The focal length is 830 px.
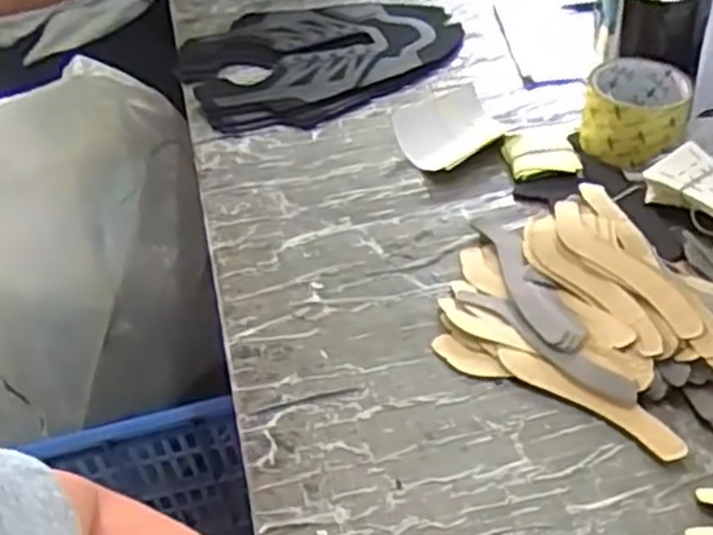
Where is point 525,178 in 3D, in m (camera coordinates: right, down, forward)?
(0.143, -0.075, 0.702)

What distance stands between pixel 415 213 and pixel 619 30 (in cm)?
27.8

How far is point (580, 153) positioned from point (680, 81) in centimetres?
10.1

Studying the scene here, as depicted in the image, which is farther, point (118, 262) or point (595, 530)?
point (118, 262)

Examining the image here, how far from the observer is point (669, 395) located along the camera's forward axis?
20.50 inches

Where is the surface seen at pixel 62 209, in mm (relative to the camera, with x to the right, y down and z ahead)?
(-286, -55, 837)

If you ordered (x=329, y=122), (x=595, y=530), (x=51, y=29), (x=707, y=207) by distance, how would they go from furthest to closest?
(x=51, y=29), (x=329, y=122), (x=707, y=207), (x=595, y=530)

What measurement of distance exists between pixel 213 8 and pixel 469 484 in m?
0.762

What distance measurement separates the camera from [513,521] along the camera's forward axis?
46.9cm

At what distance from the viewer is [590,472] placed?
48.8 cm

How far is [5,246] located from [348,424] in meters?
0.463

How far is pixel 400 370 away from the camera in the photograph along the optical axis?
564 mm

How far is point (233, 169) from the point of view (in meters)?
0.765

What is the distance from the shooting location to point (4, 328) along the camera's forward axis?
84.9 cm

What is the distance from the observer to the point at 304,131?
809 millimetres

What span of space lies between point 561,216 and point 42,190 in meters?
0.505

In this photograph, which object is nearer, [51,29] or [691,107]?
[691,107]

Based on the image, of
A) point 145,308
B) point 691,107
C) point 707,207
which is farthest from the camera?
point 145,308

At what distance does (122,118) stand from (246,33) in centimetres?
17.7

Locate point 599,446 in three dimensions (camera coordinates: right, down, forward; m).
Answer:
(0.150, 0.110, 0.501)

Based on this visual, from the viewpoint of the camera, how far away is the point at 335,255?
2.166 feet

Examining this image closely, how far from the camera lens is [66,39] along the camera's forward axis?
114.6cm

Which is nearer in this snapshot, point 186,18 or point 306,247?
point 306,247
